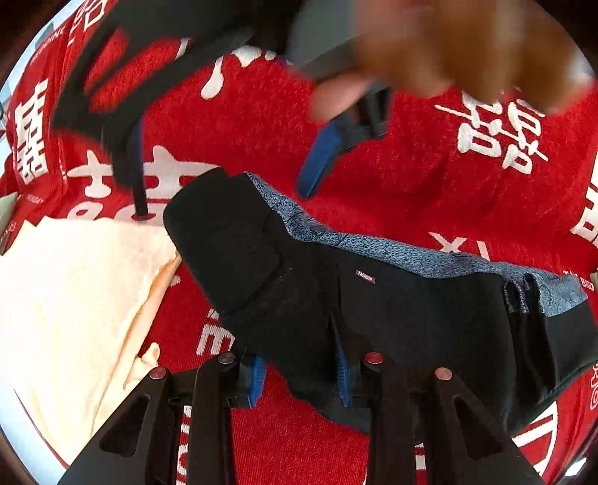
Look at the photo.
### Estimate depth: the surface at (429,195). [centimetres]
Approximately 26 cm

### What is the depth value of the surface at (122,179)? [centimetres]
Approximately 8 cm

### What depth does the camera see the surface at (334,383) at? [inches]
Approximately 4 in

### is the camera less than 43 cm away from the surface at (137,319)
Yes

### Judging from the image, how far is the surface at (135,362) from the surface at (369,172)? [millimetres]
Approximately 324 mm

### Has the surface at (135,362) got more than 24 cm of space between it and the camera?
No

